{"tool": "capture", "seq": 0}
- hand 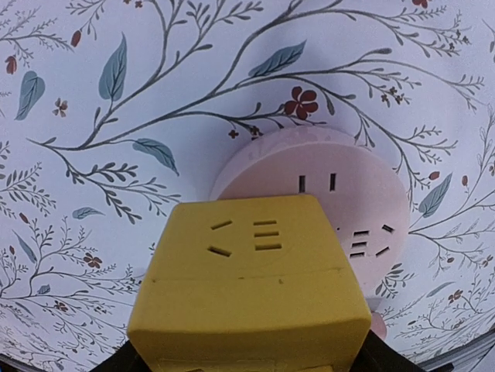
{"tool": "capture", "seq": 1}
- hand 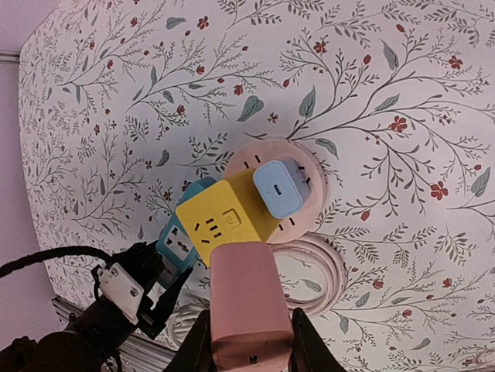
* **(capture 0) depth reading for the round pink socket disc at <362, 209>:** 107 mm.
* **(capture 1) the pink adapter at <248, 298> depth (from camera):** 82 mm.
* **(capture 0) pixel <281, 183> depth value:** 101 mm.
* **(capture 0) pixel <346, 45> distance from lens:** 105 mm.
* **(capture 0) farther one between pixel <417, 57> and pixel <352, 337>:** Pixel <417, 57>.
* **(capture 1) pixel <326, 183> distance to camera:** 253 mm.
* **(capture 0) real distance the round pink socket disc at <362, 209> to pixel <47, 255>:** 211 mm.
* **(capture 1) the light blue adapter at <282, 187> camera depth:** 204 mm.
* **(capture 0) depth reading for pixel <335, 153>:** 97 mm.
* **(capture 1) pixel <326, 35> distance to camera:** 226 mm.
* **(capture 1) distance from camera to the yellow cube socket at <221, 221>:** 204 mm.
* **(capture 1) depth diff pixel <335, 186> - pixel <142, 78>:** -67 mm.
